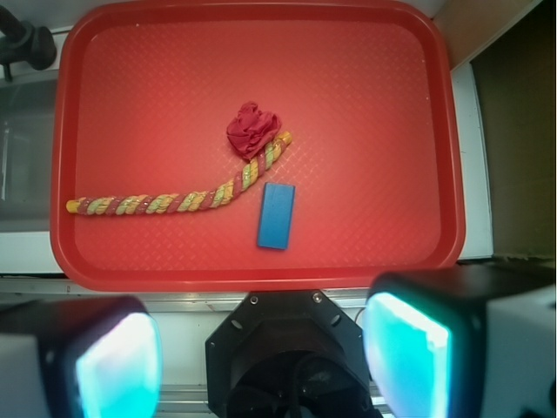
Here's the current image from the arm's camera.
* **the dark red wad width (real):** 0.045 meters
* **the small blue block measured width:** 0.030 meters
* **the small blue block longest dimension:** 0.060 meters
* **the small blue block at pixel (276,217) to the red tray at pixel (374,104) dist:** 0.153 meters
